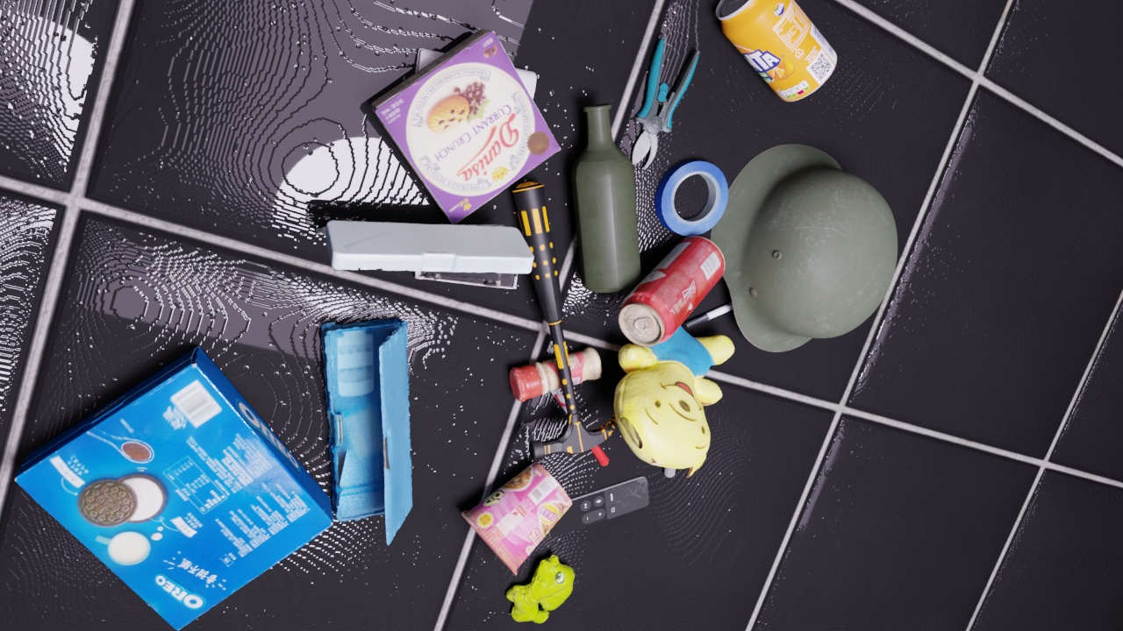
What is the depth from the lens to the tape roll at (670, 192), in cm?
98.5
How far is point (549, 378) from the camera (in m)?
0.944
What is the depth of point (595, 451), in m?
1.010
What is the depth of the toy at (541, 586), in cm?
105.1
